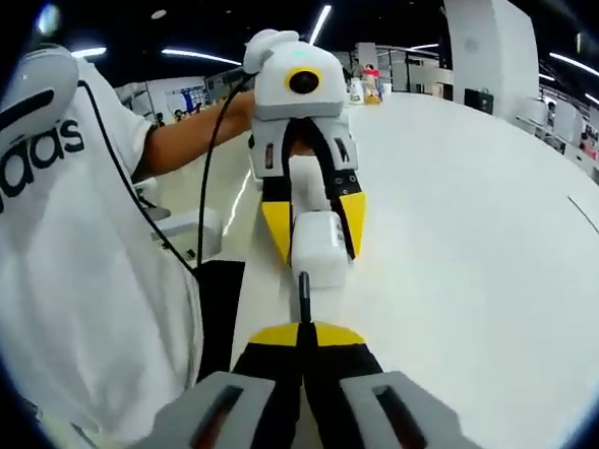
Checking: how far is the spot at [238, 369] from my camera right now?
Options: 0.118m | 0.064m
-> 0.064m
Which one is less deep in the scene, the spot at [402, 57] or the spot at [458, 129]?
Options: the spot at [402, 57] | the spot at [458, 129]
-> the spot at [458, 129]
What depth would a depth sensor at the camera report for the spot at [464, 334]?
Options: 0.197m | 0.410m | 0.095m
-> 0.095m
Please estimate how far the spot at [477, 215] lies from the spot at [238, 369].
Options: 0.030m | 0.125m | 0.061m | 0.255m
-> 0.255m
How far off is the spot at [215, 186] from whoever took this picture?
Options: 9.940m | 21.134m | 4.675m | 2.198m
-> 2.198m
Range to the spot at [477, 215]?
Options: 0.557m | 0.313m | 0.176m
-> 0.176m
